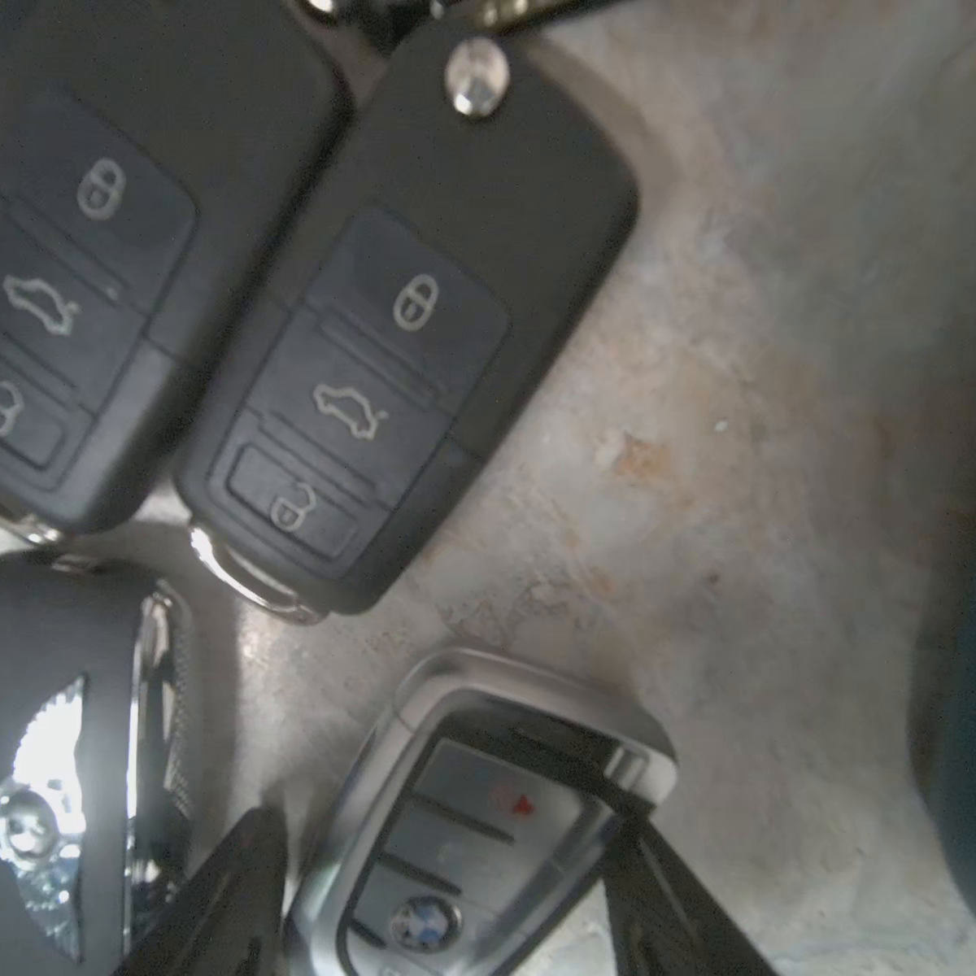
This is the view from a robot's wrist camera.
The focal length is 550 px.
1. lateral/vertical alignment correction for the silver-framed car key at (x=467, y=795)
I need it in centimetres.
right: 0.3 centimetres, then up: 1.4 centimetres
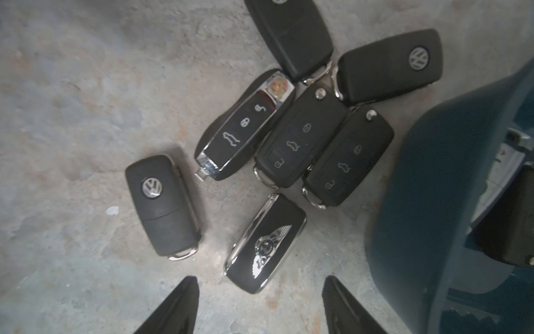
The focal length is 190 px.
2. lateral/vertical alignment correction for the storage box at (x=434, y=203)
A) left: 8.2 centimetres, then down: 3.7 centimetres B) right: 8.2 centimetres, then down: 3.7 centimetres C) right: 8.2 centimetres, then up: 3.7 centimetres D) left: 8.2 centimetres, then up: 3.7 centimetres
C
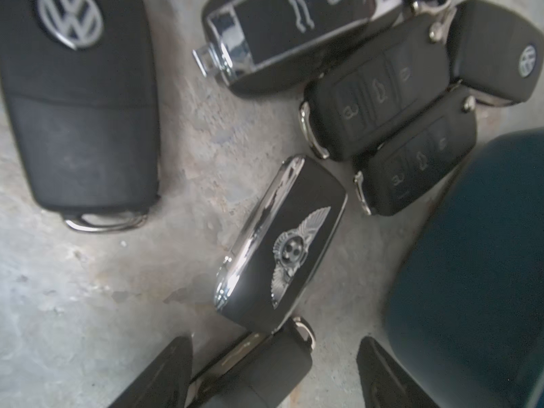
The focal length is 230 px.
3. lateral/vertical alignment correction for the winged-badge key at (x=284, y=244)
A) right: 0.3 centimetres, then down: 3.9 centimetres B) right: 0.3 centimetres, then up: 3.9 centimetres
B
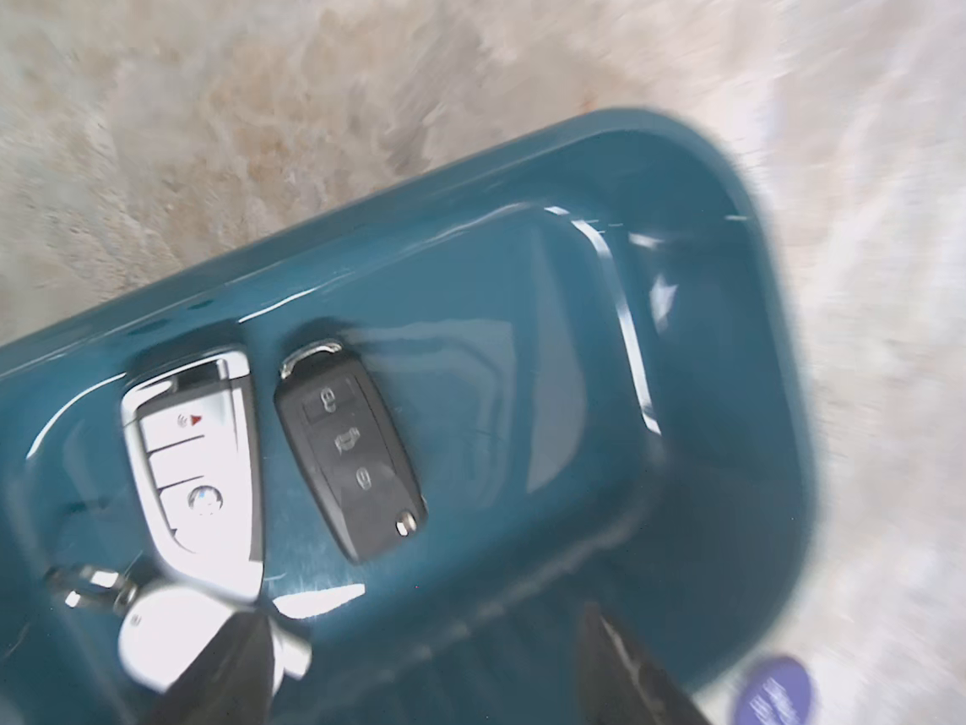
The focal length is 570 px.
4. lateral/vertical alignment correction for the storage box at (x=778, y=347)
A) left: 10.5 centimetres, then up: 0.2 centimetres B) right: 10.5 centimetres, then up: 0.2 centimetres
B
